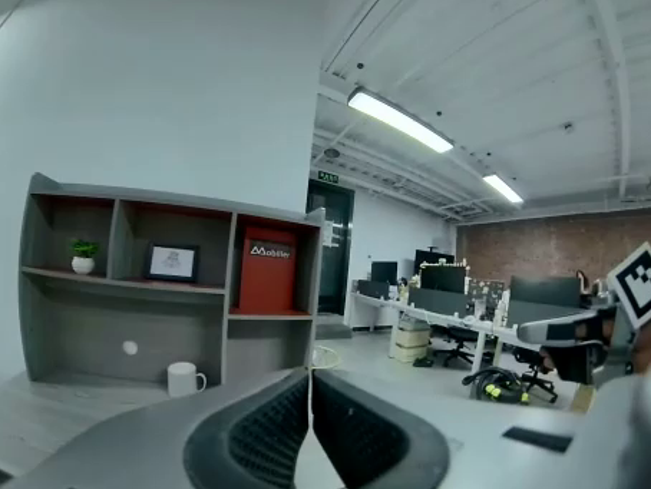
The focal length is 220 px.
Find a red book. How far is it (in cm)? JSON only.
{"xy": [268, 271], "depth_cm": 67.7}
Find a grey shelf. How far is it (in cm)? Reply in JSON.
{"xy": [125, 313], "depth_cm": 55.3}
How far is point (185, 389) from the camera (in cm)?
54.1
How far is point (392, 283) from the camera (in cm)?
319.2
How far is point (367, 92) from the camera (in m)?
1.375
